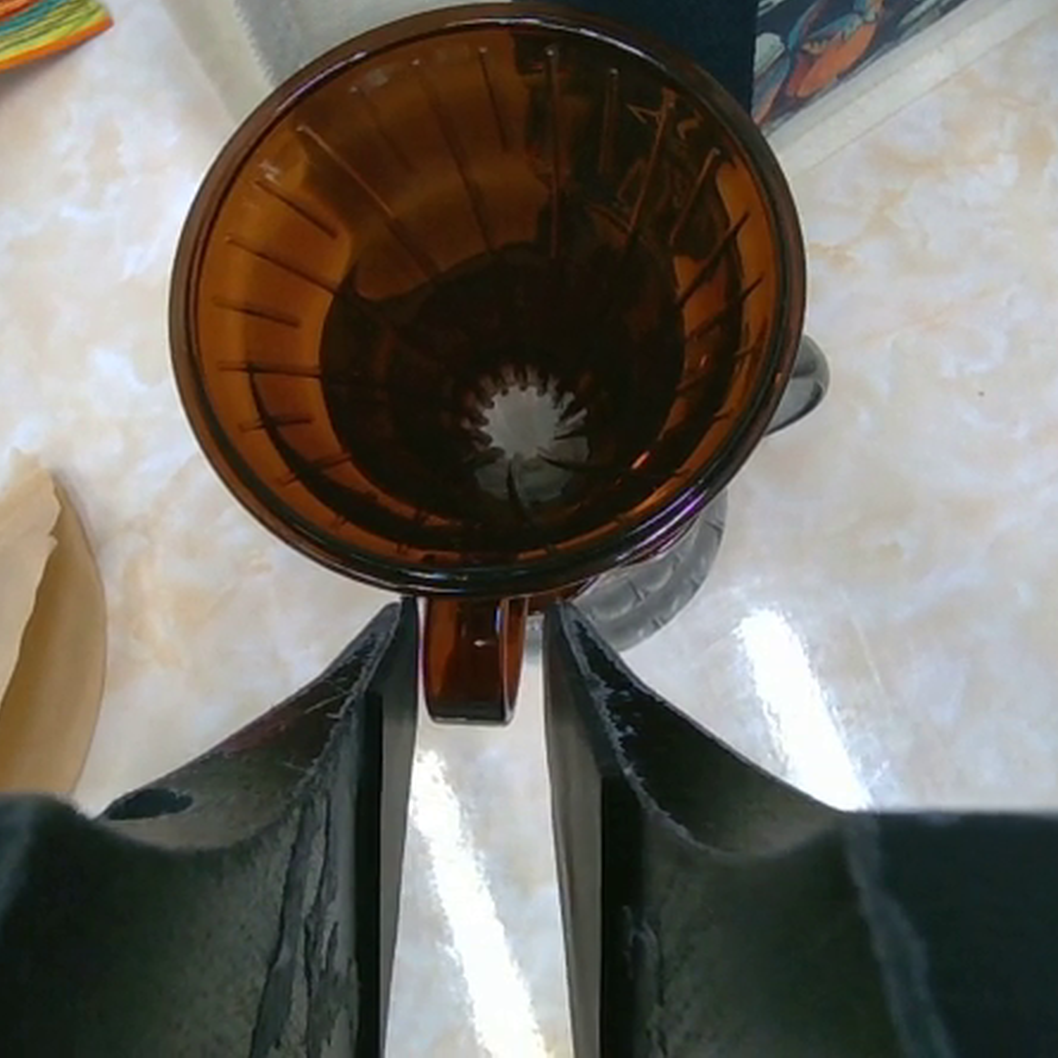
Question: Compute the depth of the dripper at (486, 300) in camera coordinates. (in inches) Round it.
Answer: The dripper at (486, 300) sits about 8in away.

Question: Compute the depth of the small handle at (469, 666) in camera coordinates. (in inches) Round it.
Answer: The small handle at (469, 666) sits about 6in away.

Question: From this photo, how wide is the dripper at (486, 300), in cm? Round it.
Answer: Around 10cm, I'd say.

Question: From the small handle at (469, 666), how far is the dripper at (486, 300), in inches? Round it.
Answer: Roughly 4in.

